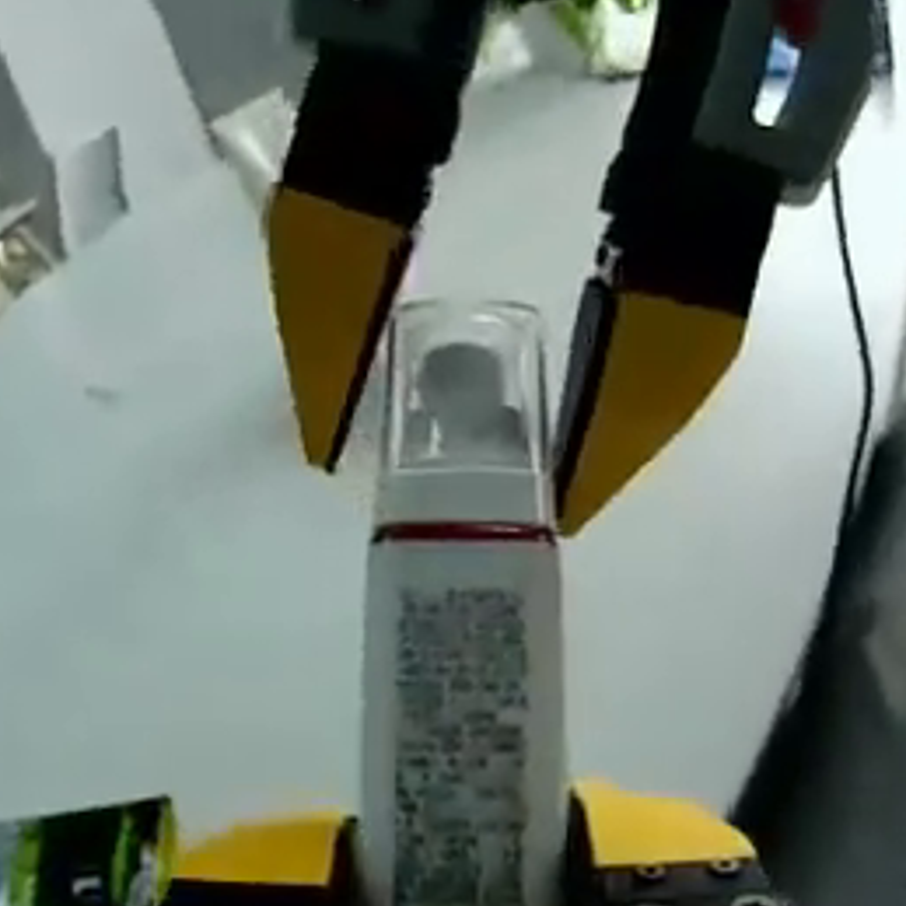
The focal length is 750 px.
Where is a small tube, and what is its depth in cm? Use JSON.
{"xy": [463, 827], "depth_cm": 8.6}
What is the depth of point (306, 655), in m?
0.322
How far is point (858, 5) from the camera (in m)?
0.082
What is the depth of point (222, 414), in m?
0.507
